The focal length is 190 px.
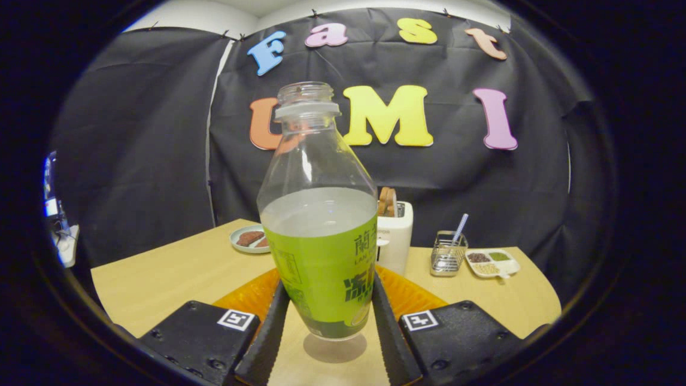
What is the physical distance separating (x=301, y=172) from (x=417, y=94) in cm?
70.6

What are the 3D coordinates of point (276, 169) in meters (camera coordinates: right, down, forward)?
(-0.033, -0.013, 0.092)

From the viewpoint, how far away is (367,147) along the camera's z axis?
26.39 inches

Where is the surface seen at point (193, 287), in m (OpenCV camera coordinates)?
(-0.346, 0.260, 0.291)

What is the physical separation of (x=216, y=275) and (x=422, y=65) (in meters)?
1.06

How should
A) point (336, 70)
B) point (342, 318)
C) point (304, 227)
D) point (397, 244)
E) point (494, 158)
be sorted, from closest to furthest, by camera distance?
point (304, 227) → point (342, 318) → point (397, 244) → point (494, 158) → point (336, 70)

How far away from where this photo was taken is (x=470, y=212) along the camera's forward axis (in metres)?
0.58

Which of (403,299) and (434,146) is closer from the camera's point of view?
(403,299)

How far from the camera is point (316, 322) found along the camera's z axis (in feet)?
0.35

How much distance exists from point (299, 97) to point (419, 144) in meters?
0.62

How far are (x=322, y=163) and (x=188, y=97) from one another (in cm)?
120.7

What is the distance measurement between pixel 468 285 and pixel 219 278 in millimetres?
605

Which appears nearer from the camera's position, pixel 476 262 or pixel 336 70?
pixel 476 262

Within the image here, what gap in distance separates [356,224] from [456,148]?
647 millimetres

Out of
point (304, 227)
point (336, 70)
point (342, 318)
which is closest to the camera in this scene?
point (304, 227)

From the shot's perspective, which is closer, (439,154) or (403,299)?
(403,299)

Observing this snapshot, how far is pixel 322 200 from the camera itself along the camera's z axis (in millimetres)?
85

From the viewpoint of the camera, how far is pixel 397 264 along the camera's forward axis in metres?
0.39

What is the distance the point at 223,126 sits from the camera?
825 mm

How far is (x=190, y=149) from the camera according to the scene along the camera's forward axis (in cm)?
76.1

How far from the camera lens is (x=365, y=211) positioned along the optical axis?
93 mm

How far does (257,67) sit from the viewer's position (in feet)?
2.45

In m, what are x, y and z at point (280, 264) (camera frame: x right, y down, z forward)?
(-0.034, 0.045, 0.096)
